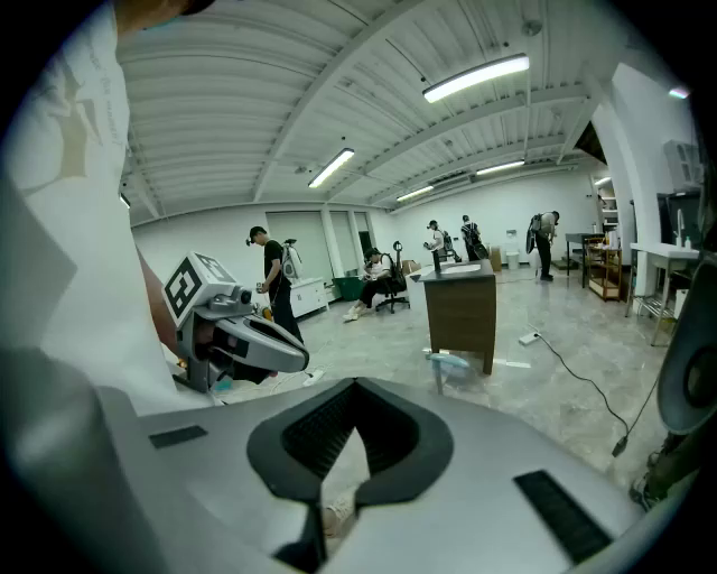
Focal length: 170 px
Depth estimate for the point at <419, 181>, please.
12.5 feet

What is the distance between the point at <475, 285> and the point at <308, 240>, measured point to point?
12.9 feet

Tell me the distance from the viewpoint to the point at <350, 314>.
9.2 feet

